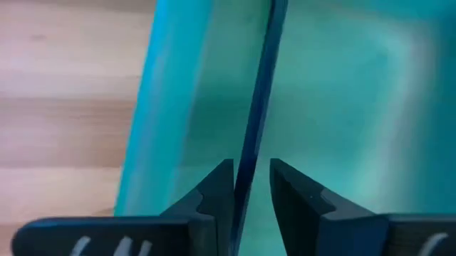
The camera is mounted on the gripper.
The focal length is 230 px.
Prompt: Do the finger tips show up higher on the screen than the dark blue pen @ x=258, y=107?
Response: No.

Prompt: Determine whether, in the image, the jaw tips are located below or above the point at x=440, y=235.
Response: Above.

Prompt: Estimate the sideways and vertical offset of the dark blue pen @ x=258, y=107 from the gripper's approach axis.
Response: Right: 0.2cm / up: 2.5cm.

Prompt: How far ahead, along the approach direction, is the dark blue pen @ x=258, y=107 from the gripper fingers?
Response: Roughly 1.5cm.

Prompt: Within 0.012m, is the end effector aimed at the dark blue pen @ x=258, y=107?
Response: no

